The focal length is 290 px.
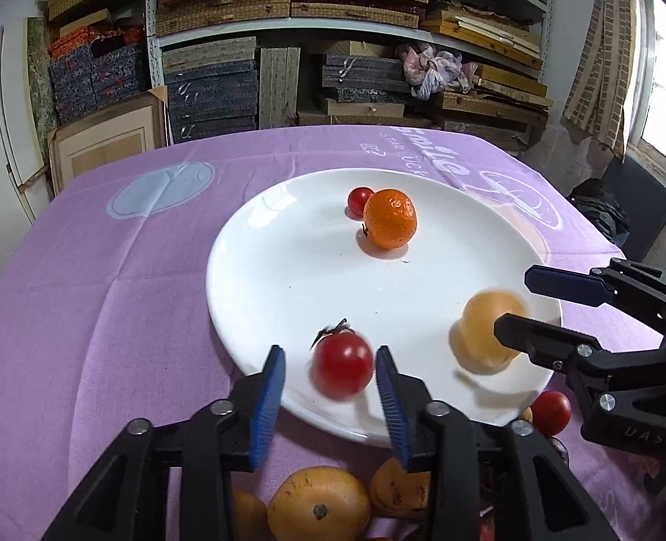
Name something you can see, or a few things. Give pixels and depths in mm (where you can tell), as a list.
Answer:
- small red tomato (359, 198)
- blurred red tomato (343, 365): 135 mm
- white plate (282, 261): 220 mm
- orange mandarin (389, 217): 213 mm
- blurred pale yellow-orange fruit (489, 331)

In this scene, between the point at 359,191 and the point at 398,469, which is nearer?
the point at 398,469

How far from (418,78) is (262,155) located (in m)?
0.99

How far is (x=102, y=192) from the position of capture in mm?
340

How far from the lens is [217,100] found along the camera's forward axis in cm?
99.7

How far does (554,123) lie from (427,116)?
2.639 feet

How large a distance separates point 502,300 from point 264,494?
0.553ft

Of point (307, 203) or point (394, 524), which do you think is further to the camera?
point (307, 203)

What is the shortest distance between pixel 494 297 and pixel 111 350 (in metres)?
0.26

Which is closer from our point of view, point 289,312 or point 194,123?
point 289,312

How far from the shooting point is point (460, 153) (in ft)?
1.56

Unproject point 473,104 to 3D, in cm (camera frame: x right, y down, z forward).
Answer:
(63.4, -76.0, 104.0)

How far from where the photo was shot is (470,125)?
114.8 cm

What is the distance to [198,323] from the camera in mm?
185

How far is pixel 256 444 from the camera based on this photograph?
0.215 ft

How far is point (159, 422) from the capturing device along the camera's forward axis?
0.428ft

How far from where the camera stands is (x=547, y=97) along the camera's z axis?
104.5 centimetres

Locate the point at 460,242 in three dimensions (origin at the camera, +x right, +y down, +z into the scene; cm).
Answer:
(12.0, -2.7, 25.2)
